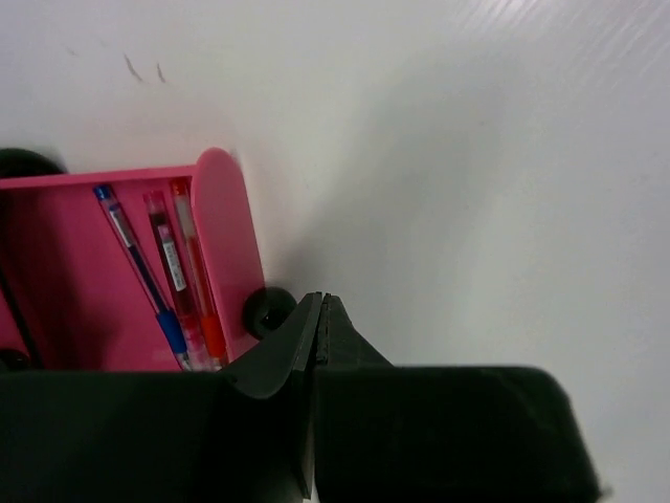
The spot at [218, 132] lies at roughly 212 millimeters from the camera.
Along the camera's viewing axis, the spot at [651, 398] is 208 millimeters out.
Relative to the camera, the spot at [509, 241] sits at a depth of 194 millimeters.
